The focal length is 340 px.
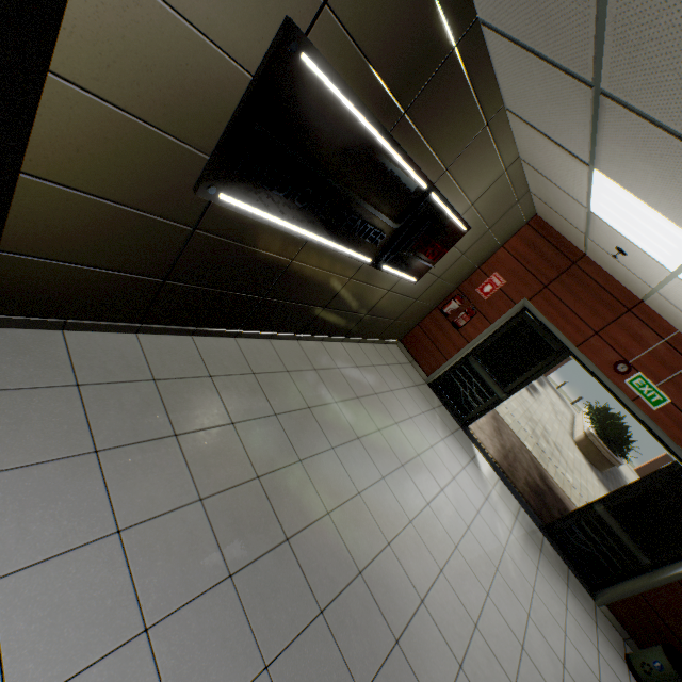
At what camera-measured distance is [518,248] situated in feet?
18.8

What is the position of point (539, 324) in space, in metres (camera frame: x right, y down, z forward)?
(3.34, -0.28, 5.73)

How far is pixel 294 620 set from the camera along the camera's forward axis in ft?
7.11

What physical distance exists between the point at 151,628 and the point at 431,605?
2.31 metres

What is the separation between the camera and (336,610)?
94.1 inches

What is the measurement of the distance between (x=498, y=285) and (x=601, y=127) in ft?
12.7

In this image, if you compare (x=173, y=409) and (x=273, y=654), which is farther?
(x=173, y=409)

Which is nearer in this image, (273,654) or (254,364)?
(273,654)

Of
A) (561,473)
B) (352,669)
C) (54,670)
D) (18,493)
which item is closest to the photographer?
(54,670)

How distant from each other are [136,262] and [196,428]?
1.29 metres

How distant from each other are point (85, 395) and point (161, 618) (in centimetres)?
141

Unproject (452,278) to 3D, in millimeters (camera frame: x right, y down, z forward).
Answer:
(1908, -1068, 5844)

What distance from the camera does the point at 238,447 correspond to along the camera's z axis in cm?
277

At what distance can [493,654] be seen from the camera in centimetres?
306

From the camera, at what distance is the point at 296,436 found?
10.8 feet

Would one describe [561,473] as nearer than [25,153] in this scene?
No

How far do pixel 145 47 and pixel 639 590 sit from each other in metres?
7.67

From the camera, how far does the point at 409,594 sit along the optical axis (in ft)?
9.53

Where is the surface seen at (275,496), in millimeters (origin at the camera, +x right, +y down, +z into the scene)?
(-517, 1224, 2691)

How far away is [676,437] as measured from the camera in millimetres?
4594

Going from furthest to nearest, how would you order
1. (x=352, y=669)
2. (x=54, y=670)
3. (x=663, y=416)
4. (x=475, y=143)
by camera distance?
(x=663, y=416) → (x=475, y=143) → (x=352, y=669) → (x=54, y=670)

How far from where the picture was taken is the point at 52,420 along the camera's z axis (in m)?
2.04

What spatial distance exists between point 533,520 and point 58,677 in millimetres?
6151
